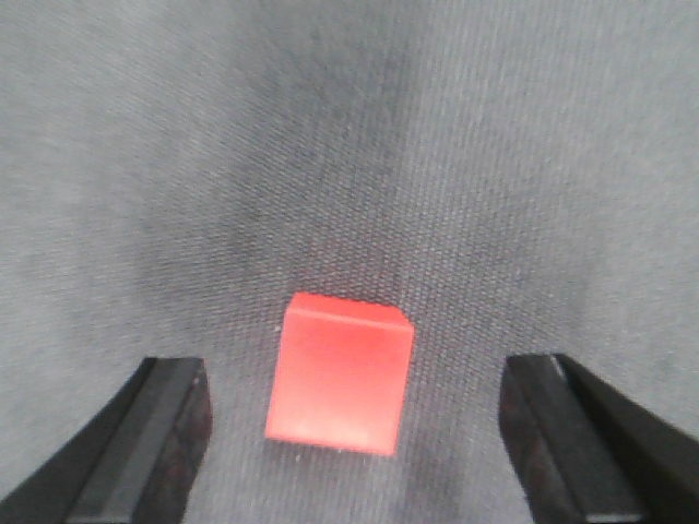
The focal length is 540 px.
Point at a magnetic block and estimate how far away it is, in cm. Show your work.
Pixel: (341, 377)
Edges: (278, 364), (404, 384)
Apparent size = √((404 − 278)² + (384 − 364)²) = 128 px
Actual size ≈ 3.2 cm
Depth = focal length × actual size ÷ apparent size = 540 × 3.2 ÷ 128 = 13.5 cm
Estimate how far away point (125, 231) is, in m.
0.17
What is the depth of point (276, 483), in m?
0.17
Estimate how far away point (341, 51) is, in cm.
16.7
